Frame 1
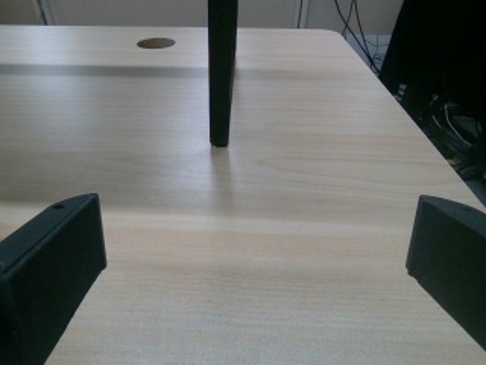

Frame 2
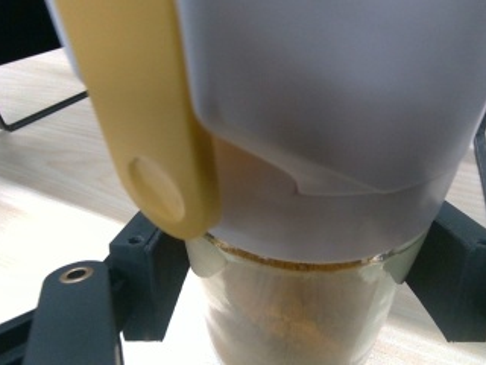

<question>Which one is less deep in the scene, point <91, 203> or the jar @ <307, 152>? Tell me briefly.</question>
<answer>The jar @ <307, 152>.</answer>
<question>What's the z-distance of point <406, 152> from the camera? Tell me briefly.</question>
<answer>It's roughly 4.8 cm from the lens.</answer>
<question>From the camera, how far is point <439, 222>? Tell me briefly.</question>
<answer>Around 7.4 cm.</answer>
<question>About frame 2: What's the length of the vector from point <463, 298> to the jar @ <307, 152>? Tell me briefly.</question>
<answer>Roughly 5.4 cm.</answer>
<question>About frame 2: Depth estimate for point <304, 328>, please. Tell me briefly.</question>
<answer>Maybe 7.2 cm.</answer>
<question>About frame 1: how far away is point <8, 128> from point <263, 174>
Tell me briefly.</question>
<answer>About 10.4 cm apart.</answer>
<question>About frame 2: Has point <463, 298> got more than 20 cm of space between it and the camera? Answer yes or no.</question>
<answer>No.</answer>
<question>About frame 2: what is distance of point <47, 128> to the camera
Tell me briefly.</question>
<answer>Somewhere near 38.3 cm.</answer>
